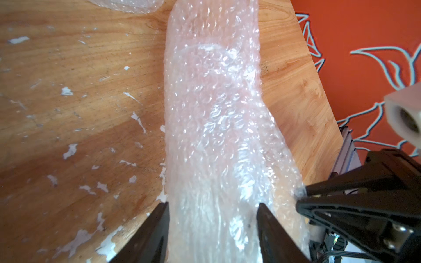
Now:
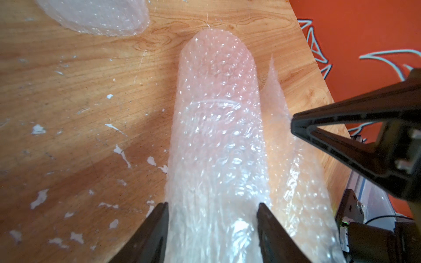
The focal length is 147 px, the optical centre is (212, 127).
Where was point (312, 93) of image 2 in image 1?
[305, 83]
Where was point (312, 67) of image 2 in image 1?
[307, 59]
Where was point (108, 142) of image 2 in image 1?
[126, 108]
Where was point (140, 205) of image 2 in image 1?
[154, 166]
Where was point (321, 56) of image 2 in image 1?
[315, 50]
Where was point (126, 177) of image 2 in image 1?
[142, 141]
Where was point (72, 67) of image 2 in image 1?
[93, 38]
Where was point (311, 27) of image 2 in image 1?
[307, 22]
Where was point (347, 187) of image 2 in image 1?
[333, 170]
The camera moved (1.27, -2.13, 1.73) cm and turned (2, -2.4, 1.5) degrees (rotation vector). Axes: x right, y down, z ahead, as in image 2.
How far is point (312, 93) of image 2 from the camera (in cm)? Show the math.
Match in image 1: (305, 83)
Lens distortion: small
With the camera's turn undone = (305, 83) rotated by (-2, 2.4, -1.5) degrees = (312, 85)
Shift in y = 85 - 93 = -8 px, too small to triangulate
Estimated depth ≈ 34.1 cm
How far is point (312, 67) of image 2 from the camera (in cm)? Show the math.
Match in image 1: (307, 59)
Lens distortion: small
With the camera's turn undone = (307, 59) rotated by (-2, 2.4, -1.5) degrees = (313, 61)
Shift in y = 61 - 67 = -6 px, too small to triangulate
Estimated depth ≈ 37.1 cm
